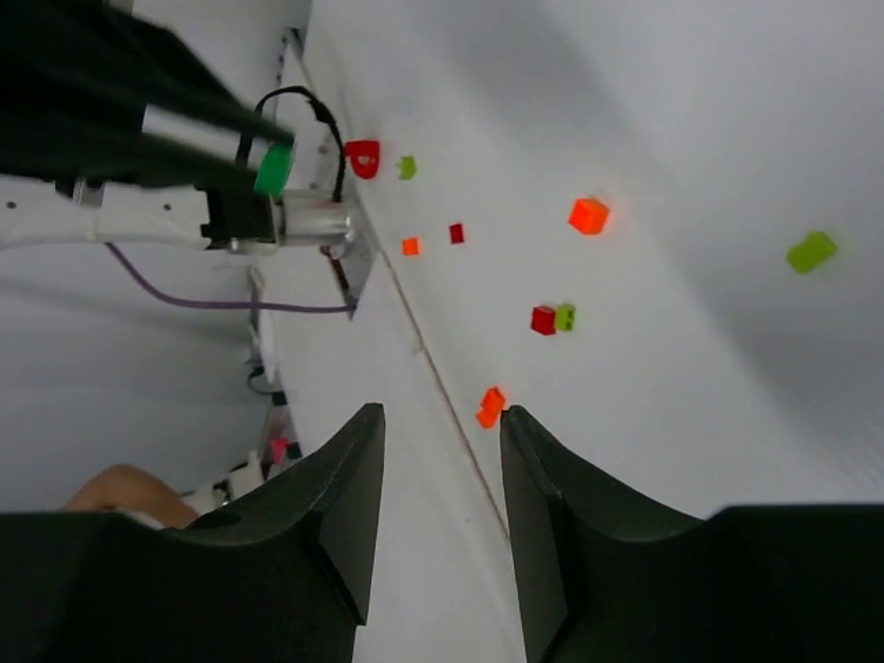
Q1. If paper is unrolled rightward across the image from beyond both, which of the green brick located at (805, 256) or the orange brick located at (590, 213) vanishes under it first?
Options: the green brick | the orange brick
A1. the orange brick

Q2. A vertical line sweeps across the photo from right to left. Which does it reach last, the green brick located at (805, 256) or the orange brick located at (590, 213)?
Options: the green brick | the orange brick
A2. the orange brick

